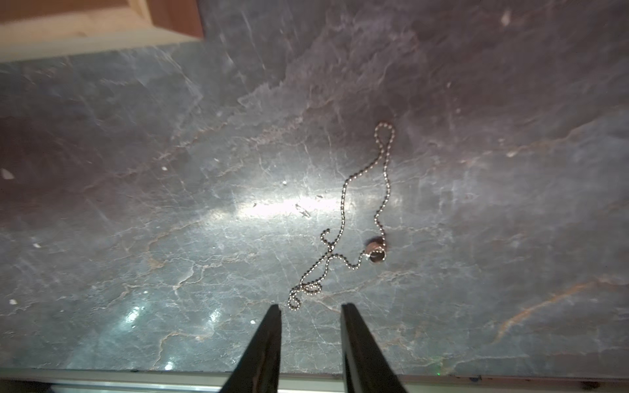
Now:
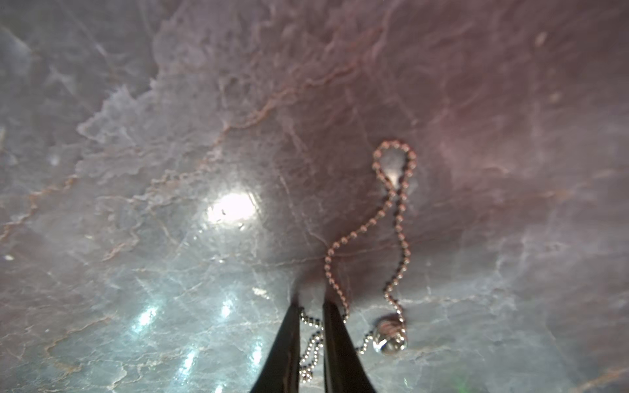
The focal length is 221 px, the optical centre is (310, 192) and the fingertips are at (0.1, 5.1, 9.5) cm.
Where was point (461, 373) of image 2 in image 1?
[422, 299]
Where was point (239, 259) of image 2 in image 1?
[295, 184]
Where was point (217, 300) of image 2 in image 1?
[273, 213]
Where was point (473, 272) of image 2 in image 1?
[426, 209]
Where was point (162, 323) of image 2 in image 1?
[234, 228]
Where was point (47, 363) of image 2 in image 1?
[143, 257]
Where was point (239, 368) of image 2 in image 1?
[272, 277]
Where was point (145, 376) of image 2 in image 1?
[204, 278]
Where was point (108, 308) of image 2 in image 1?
[205, 212]
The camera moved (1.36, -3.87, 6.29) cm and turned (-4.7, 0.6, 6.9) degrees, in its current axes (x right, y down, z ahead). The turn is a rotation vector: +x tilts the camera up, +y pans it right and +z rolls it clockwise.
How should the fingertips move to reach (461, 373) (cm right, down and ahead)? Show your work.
Same point in image 1: (422, 299)
Lens distortion: small
Without the rotation = (422, 299) rotated by (4.7, -0.6, -6.9) degrees = (426, 264)
Shift in y = 264 - 373 = -109 px
Pixels from centre = 264 - 192 = 72 px
Depth = (focal length × move down - pixels from centre × move ahead) / shift = (221 × (-3.87) - 72 × 6.29) / (-109) = (-855.27 - 452.88) / (-109) = -1308.15 / (-109) = 12.0 cm
Right of the camera ≈ 8.2 cm
Down from the camera ≈ 9.2 cm
Offset = (right, down, depth) - fingertips = (8.2, 9.2, 12.0) - (0.1, 5.1, 9.5) = (8.1, 4.1, 2.5) cm
Would the fingertips close on that exact spot? no
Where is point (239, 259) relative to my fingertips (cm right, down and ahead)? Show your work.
Same point in image 1: (295, 184)
Lens distortion: small
Without the rotation = (295, 184) rotated by (4.7, -0.6, -6.9) degrees = (291, 168)
Shift in y = 168 - 259 = -91 px
Pixels from centre = 168 - 192 = -24 px
Depth = (focal length × move down - pixels from centre × move ahead) / shift = (221 × (-3.87) - (-24) × 6.29) / (-91) = (-855.27 - (-150.96)) / (-91) = -704.31 / (-91) = 7.7 cm
Right of the camera = (x - centre x) × depth / focal length = (239 - 310) × 7.7 / 221 = -2.5 cm
Down from the camera = (y - centre y) × depth / focal length = (259 - 192) × 7.7 / 221 = 2.3 cm
Offset = (right, down, depth) - fingertips = (-2.5, 2.3, 7.7) - (0.1, 5.1, 9.5) = (-2.6, -2.8, -1.8) cm
Would the fingertips close on that exact spot? no
